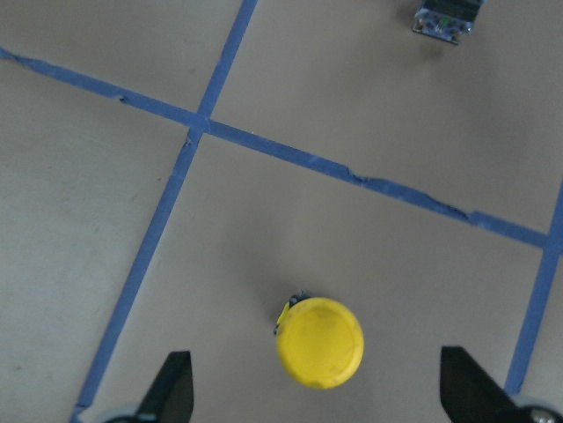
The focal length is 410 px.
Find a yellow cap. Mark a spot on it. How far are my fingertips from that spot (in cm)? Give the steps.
Where the fingertips would meet: pixel (314, 362), depth ≈ 16.0 cm
Yellow cap: pixel (319, 332), depth ≈ 21.0 cm
Forward = object depth − fingertip depth = 21.0 − 16.0 = 5.0 cm
Right of the fingertips ≈ 0.6 cm
Down from the fingertips ≈ 0.4 cm
Straight-line distance = √(forward² + right² + down²) = √(5.0² + 0.6² + 0.4²) = 5.1 cm
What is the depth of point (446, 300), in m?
0.247
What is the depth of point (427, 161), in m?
0.260
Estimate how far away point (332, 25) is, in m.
0.278
